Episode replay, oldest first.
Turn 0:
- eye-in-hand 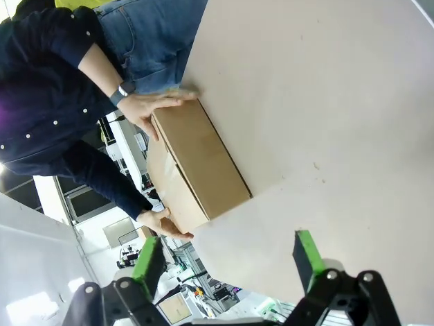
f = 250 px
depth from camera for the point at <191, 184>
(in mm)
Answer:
457
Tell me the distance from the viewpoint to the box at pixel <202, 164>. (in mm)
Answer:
478
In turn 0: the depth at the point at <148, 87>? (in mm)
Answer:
711
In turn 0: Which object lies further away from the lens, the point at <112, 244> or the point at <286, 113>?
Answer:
point at <112, 244>
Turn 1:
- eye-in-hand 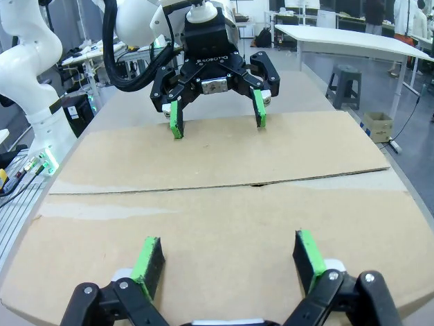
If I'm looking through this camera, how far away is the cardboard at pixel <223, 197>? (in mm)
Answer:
197
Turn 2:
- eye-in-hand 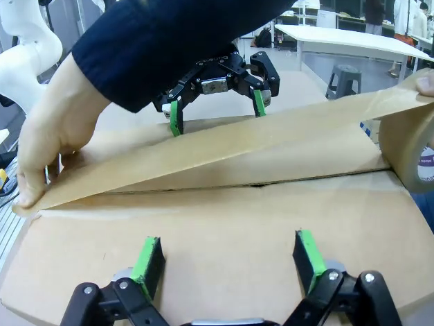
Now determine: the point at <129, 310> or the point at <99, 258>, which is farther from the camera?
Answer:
point at <99, 258>
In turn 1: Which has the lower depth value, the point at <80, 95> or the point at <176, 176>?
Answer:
point at <176, 176>
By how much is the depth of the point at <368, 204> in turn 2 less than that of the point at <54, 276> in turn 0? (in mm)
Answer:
2980
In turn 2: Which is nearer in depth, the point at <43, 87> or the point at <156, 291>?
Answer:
point at <156, 291>
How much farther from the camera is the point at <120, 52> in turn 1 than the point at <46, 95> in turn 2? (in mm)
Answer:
1839
